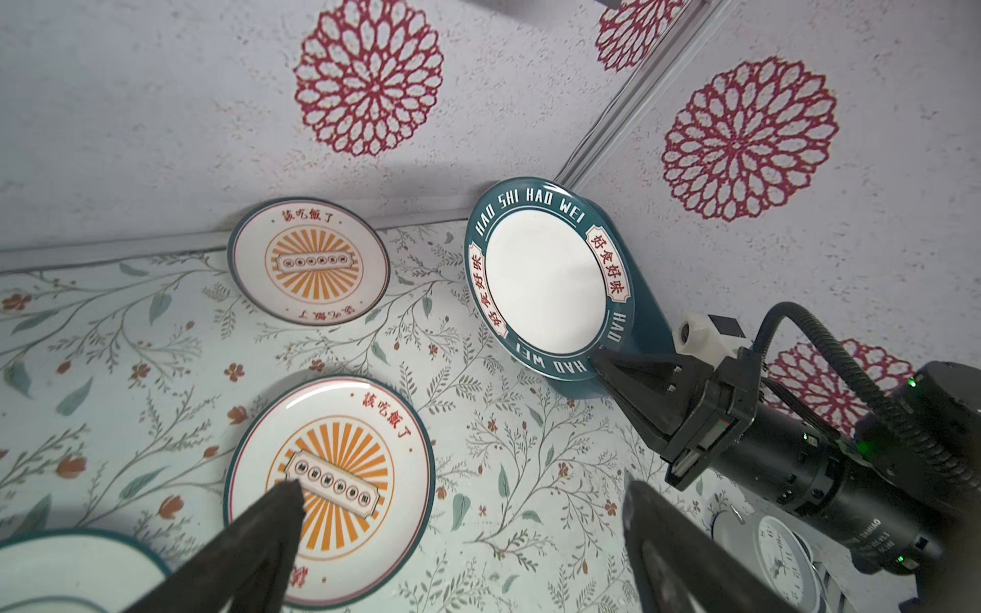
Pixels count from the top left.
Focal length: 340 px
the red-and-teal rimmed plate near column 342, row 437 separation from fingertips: 28.1 centimeters
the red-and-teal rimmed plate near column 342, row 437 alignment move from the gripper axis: Left 11.4 centimeters; down 17.5 centimeters
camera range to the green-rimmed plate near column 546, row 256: 33.0 centimeters
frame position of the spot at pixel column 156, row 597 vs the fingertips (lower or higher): Lower
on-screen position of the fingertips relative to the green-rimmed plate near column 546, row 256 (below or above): Below
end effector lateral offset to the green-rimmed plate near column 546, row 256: Right 8.6 centimeters
